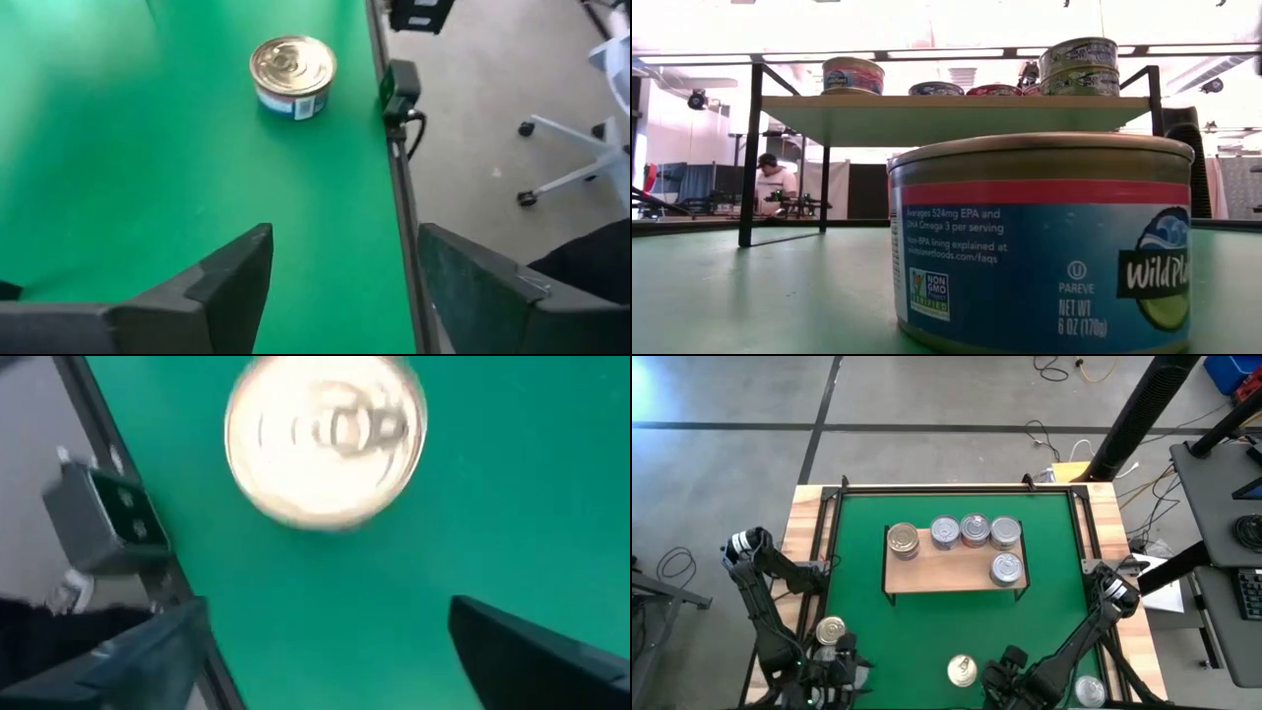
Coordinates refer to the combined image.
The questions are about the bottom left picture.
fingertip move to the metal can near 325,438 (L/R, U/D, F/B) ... Left: 1mm, up: 48mm and forward: 74mm.
